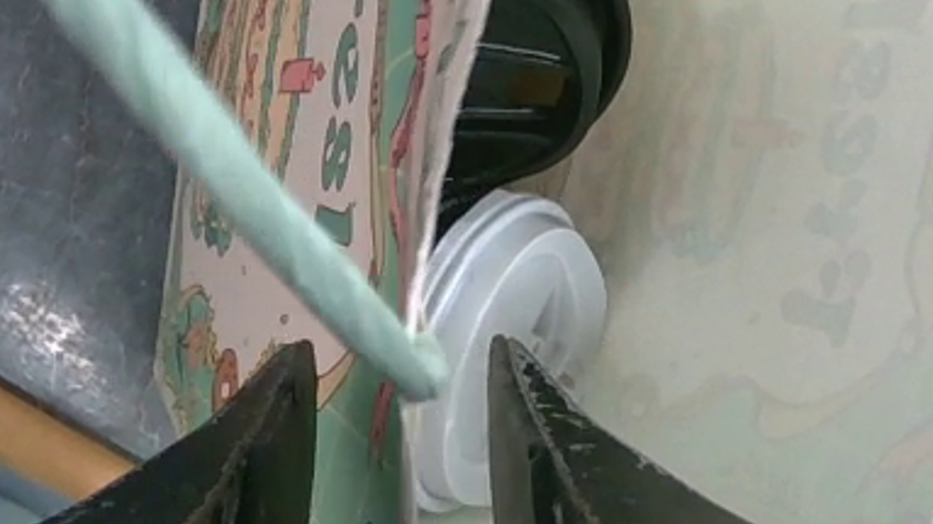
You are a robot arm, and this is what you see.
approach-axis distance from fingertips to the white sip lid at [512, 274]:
6.1 centimeters.
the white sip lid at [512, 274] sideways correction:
Right 2.6 centimeters.
